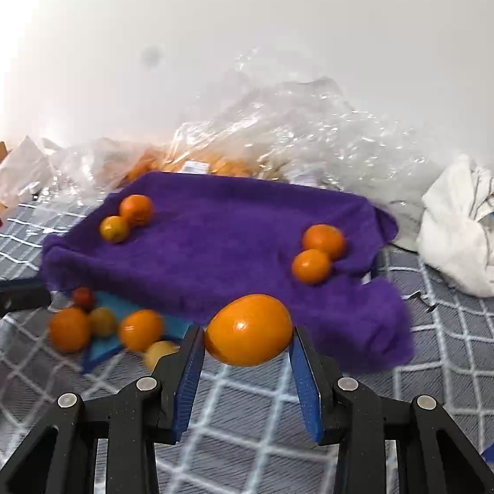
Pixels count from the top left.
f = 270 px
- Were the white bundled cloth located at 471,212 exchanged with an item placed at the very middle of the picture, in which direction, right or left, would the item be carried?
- Right
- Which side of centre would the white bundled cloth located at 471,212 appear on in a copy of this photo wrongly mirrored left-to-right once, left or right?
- Left
